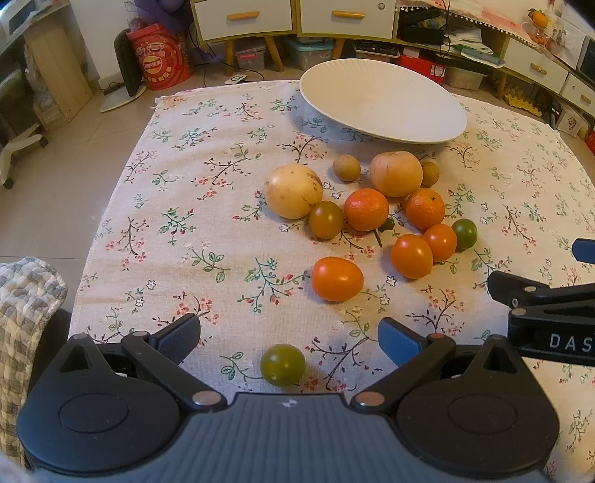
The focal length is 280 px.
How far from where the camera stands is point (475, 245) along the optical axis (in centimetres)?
22.0

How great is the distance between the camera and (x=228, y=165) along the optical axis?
27.9 cm

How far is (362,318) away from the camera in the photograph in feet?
0.655

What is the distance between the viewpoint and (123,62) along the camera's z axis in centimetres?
82.9

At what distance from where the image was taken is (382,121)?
308 millimetres

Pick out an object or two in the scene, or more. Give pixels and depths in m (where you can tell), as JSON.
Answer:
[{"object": "peach-coloured fruit", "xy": [396, 174], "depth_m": 0.224}, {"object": "lone green tomato", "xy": [283, 364], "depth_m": 0.164}, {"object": "pale round fruit", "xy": [293, 191], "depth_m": 0.220}, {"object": "checked cloth", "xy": [26, 297]}]

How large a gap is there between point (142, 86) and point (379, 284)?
145.6 centimetres

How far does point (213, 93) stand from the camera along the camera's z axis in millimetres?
364

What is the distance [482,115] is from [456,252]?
0.963 feet

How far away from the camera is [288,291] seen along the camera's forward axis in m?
0.213

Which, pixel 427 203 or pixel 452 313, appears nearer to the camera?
pixel 452 313

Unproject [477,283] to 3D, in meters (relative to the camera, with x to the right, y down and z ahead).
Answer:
(0.168, 0.026, 0.204)

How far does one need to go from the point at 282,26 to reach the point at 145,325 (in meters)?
1.106

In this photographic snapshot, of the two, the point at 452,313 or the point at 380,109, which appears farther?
the point at 380,109

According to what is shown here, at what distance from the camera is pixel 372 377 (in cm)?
17.7

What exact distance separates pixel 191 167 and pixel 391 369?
0.274 metres

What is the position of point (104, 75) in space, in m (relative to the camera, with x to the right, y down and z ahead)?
(-1.101, -1.071, 1.114)

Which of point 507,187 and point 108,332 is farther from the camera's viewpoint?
point 507,187
